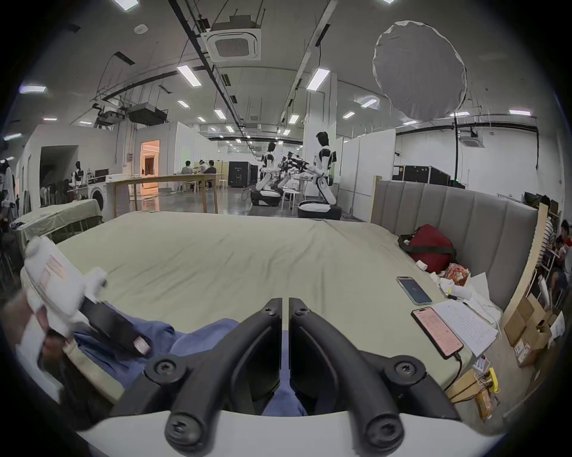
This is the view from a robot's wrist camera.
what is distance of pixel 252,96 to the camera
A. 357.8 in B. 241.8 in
B

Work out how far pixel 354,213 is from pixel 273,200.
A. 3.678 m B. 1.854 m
B

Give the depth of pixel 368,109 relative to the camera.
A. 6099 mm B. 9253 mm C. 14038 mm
A

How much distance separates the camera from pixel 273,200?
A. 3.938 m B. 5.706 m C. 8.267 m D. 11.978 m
A

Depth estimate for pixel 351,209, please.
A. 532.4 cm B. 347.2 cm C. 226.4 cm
B

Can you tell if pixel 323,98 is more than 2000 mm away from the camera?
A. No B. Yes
B

